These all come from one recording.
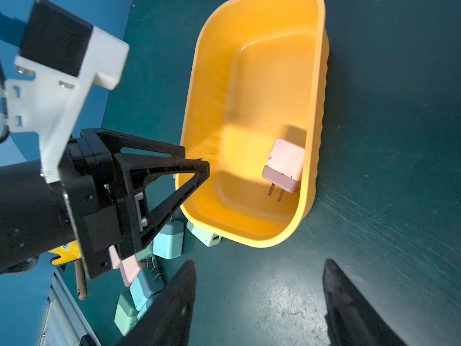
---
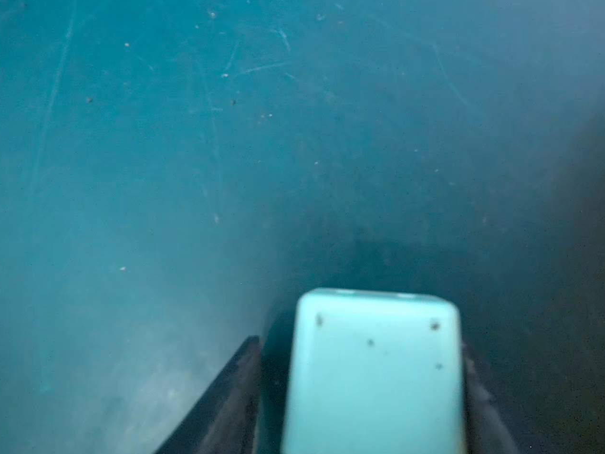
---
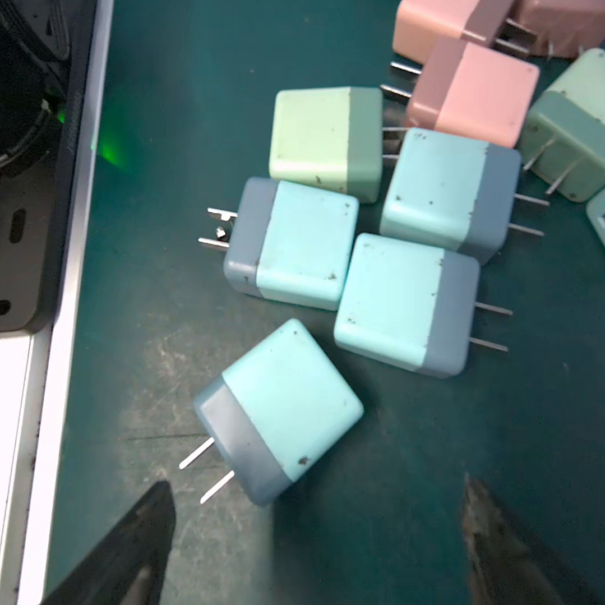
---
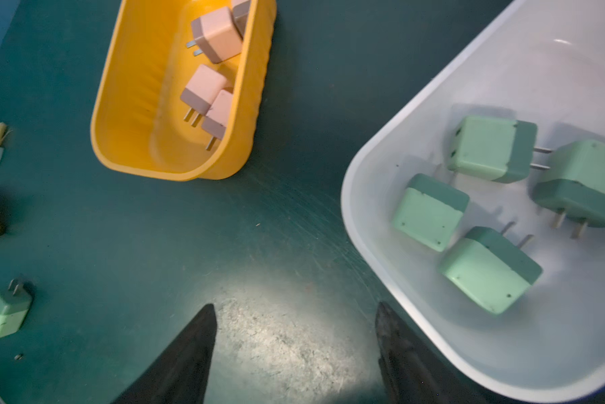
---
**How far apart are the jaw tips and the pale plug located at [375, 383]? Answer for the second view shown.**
2.2 centimetres away.

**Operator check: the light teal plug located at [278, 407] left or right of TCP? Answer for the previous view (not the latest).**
The light teal plug located at [278, 407]? left.

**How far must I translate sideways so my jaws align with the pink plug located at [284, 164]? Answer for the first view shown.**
Roughly 2.7 centimetres right for the pink plug located at [284, 164].

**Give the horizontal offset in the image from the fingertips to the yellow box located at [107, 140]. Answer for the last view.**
That's 19.9 centimetres left.

